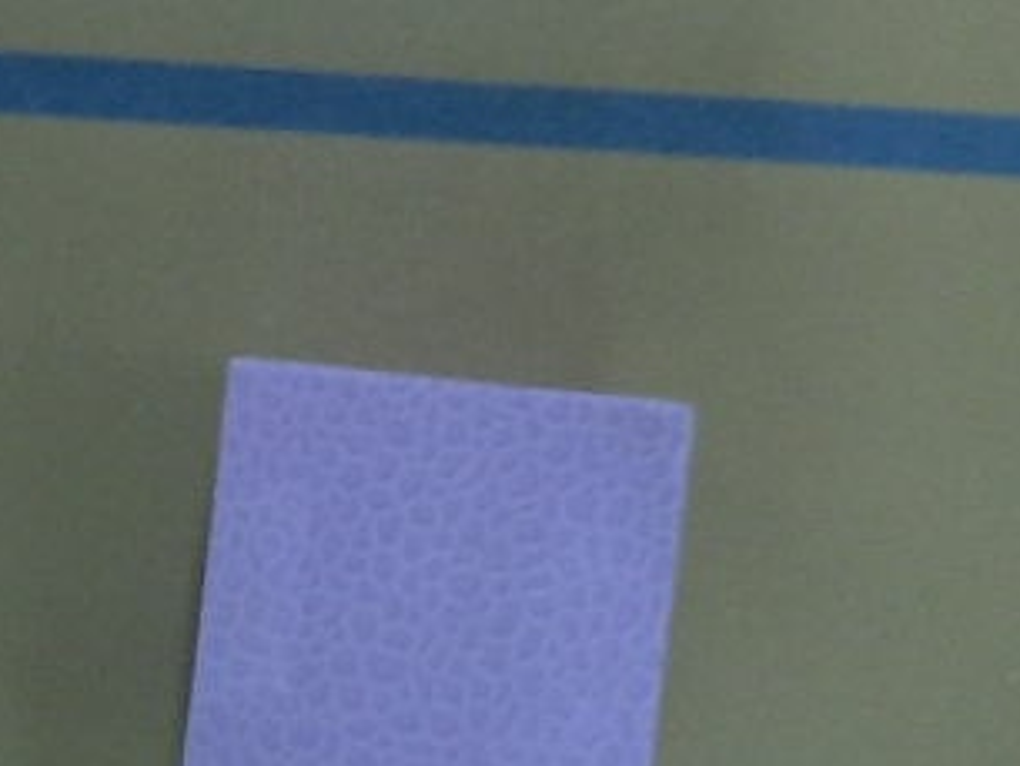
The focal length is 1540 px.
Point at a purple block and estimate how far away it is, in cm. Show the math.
Position in the image: (443, 556)
Opposite edges: (204, 593), (663, 639)
Size in the image = sqrt((663 - 204)**2 + (639 - 593)**2) = 461 px
Real size ~ 6.0 cm
Depth = focal length * real size / size in the image = 1540 * 6.0 / 461 = 20.0 cm
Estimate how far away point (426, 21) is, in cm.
25.5
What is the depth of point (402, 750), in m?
0.199
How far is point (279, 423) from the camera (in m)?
0.197
